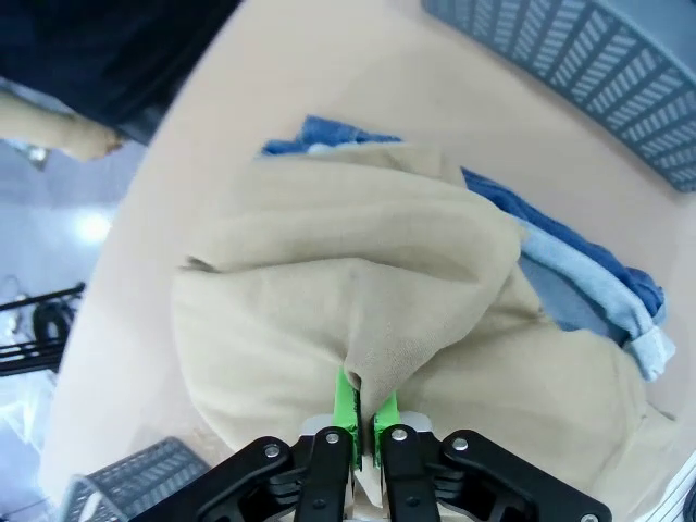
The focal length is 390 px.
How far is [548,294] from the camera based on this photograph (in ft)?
0.661

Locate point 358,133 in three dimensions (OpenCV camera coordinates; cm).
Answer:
(0.8, -9.1, 26.8)

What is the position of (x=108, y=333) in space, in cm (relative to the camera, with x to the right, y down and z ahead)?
(-24.6, 7.2, 35.0)

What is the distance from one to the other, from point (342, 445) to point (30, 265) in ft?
6.700

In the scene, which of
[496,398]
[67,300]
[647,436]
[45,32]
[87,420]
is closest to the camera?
[496,398]

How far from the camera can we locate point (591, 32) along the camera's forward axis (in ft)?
0.533

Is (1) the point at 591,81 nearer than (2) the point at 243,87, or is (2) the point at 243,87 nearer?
(1) the point at 591,81

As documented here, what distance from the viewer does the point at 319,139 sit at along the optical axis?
0.891 feet

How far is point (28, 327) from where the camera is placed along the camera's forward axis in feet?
4.481

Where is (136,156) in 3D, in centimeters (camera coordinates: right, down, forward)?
(-79.3, -40.1, 130.2)

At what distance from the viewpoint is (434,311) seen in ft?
0.419

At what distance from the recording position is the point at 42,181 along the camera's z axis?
1.427 metres

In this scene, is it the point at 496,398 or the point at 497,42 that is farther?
the point at 497,42

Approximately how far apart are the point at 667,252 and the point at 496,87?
191 mm

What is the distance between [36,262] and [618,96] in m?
2.067

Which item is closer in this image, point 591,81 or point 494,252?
point 494,252

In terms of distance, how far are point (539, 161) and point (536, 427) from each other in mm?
195

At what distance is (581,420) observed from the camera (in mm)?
152

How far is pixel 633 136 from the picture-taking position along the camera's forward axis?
8.93 inches

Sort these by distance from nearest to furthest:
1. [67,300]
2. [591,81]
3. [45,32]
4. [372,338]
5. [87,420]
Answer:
[372,338]
[591,81]
[45,32]
[87,420]
[67,300]

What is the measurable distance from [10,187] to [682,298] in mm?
2434

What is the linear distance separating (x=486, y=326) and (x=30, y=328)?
1.941 m

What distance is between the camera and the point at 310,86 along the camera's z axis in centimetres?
29.3
